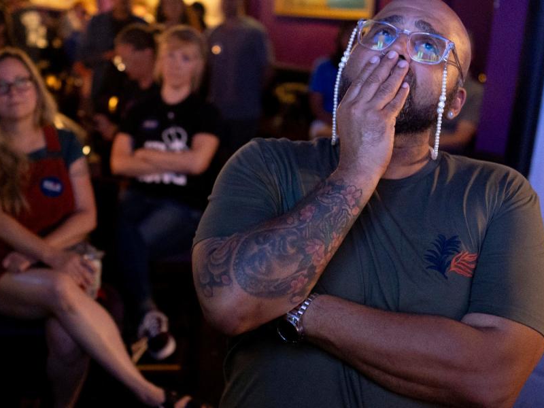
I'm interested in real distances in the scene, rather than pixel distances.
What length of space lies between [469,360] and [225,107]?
13.4 ft

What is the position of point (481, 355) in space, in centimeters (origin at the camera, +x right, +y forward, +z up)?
(40, 121, -29)

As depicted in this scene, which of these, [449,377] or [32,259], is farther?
[32,259]

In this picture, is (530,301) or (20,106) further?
(20,106)

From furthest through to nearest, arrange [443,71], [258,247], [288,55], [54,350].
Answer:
[288,55] → [54,350] → [443,71] → [258,247]

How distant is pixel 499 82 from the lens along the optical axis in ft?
10.8

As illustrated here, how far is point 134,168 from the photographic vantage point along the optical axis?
328cm

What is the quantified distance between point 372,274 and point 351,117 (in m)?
0.34

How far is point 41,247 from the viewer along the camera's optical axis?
2.46 m

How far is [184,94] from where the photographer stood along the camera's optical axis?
3393mm

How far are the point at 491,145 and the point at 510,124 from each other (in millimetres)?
516

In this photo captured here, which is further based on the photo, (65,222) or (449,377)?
(65,222)

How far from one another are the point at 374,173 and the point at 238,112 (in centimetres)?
391

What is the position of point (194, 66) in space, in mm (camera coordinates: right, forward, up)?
(-429, 3458, 766)

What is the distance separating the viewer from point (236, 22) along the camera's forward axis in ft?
16.5

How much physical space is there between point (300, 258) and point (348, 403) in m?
0.33

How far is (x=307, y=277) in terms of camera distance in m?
1.17

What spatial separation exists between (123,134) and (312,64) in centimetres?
686

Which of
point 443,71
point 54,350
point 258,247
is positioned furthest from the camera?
point 54,350

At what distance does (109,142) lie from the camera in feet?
13.4

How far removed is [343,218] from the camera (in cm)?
119

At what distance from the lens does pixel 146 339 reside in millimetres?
3128

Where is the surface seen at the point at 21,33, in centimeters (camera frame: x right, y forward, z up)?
(-260, 643, 177)
